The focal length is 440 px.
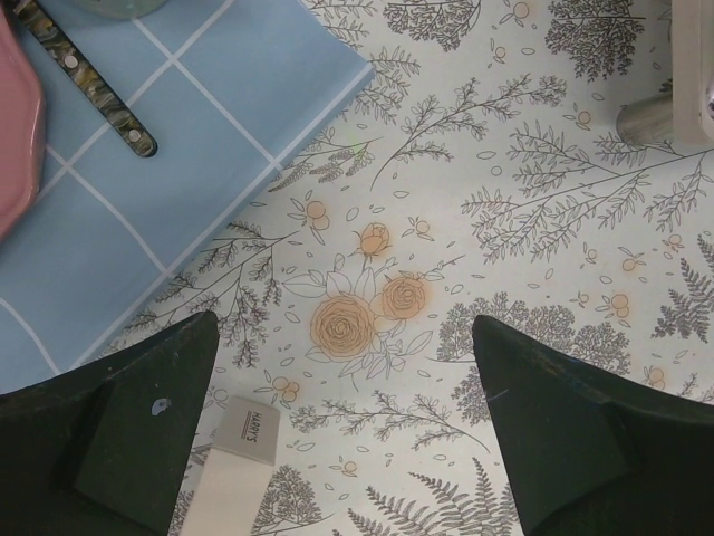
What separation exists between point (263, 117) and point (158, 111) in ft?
0.190

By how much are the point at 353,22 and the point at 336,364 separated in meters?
0.197

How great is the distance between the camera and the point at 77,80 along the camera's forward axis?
0.224m

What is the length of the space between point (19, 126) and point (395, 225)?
20.5 cm

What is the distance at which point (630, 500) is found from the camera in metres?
0.068

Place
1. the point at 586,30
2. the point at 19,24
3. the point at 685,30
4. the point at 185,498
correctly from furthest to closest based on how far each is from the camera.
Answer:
the point at 185,498 → the point at 586,30 → the point at 19,24 → the point at 685,30

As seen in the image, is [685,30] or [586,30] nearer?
[685,30]

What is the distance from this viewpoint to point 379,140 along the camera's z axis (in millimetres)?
251

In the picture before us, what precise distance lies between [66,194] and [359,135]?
166 millimetres

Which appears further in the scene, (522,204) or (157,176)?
(522,204)

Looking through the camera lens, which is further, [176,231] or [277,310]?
[277,310]

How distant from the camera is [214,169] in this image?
9.31 inches

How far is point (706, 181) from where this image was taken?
10.70 inches

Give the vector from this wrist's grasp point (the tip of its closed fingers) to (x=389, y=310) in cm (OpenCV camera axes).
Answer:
(2.7, 0.6, 11.8)

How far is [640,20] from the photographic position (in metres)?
0.254

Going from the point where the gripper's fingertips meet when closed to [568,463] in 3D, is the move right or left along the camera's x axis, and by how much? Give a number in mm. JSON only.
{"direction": "right", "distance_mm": 45}

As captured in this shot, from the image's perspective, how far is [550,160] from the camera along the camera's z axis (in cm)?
26.2

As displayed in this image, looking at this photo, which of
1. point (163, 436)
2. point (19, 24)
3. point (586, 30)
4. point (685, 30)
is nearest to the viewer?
point (163, 436)

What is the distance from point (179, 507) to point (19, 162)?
221mm

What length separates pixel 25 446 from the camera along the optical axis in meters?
0.062

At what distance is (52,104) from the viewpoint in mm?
231

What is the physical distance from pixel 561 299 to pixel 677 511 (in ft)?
0.761

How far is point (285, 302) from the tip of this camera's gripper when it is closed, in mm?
117

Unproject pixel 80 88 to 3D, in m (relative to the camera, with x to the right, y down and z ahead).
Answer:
(-0.139, -0.095, 0.224)

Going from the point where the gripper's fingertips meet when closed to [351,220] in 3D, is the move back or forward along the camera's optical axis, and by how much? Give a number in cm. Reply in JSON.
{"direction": "forward", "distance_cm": 10.8}

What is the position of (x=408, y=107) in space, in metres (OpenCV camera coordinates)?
(0.035, -0.094, 0.250)

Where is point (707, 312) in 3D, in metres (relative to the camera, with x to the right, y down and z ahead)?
(0.237, 0.026, 0.285)
